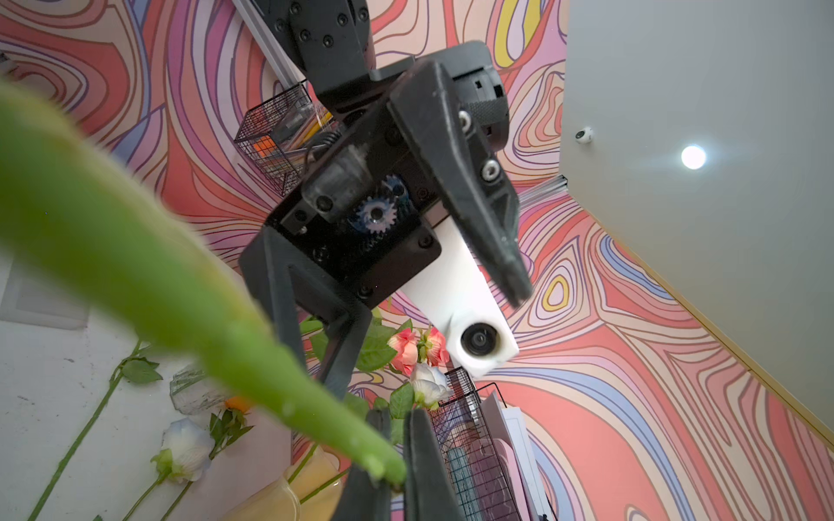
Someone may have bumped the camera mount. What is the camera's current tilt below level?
3 deg

